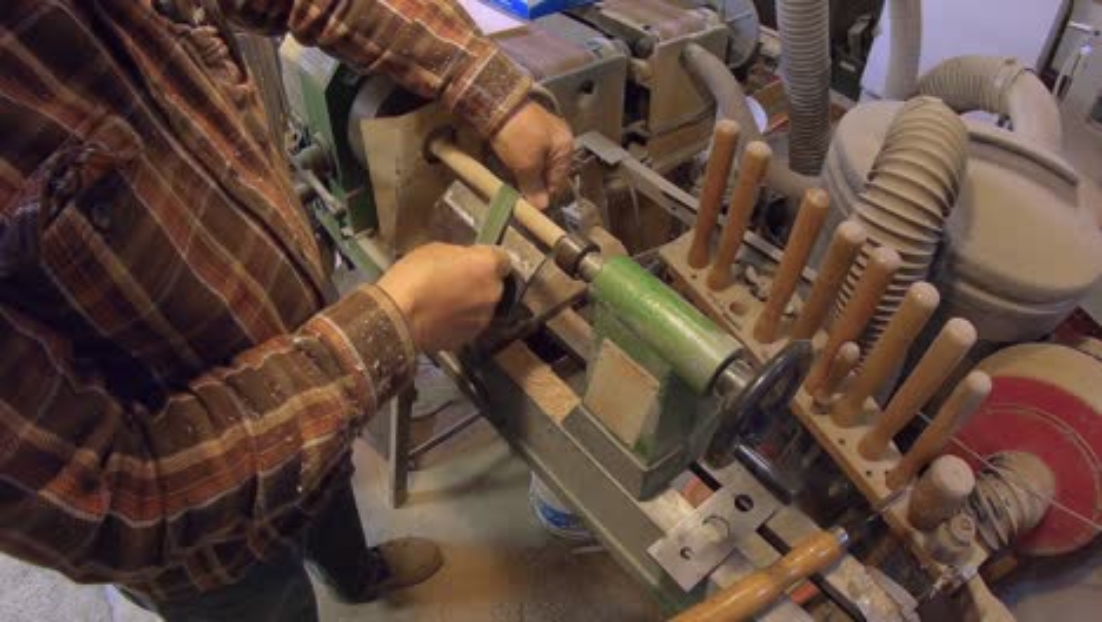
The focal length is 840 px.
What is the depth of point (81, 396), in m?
0.84
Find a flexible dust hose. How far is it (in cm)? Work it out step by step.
Pixel: (910, 199)
Endpoints: (865, 349), (938, 102)
Span in pixels = sqrt((938 - 865)^2 + (349 - 102)^2) = 258 px
Physical span: about 37.3 cm
Depth = focal length * physical span / span in pixels = 840 * 37.3 / 258 = 121.4 cm
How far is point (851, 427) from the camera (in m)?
1.22
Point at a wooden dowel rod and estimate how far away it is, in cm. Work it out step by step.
Pixel: (792, 262)
Endpoints: (761, 340), (820, 189)
Span in pixels = sqrt((820 - 761)^2 + (340 - 189)^2) = 162 px
Physical span: about 23.2 cm
Depth = focal length * physical span / span in pixels = 840 * 23.2 / 162 = 120.3 cm
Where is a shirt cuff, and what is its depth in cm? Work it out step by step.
Pixel: (368, 345)
Endpoints: (344, 298), (392, 396)
Span in pixels = sqrt((392 - 344)^2 + (396 - 298)^2) = 109 px
Physical span: about 13.0 cm
Depth = focal length * physical span / span in pixels = 840 * 13.0 / 109 = 100.2 cm
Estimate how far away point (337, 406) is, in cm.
96.6
